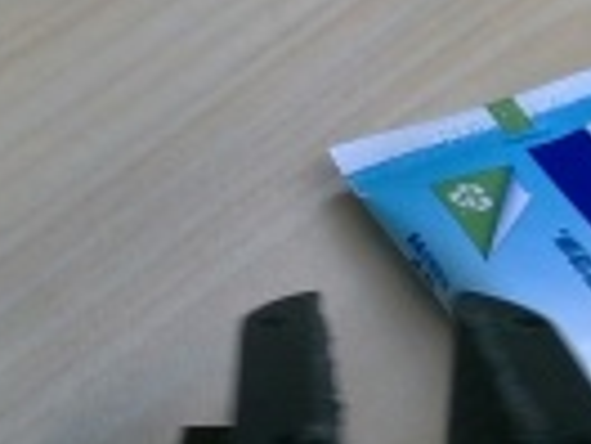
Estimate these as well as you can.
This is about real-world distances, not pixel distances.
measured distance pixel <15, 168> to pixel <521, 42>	8.9 cm
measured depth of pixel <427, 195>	14.9 cm
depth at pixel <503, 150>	15.4 cm
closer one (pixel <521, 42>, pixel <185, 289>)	pixel <185, 289>
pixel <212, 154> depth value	15.9 cm
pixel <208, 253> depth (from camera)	15.1 cm
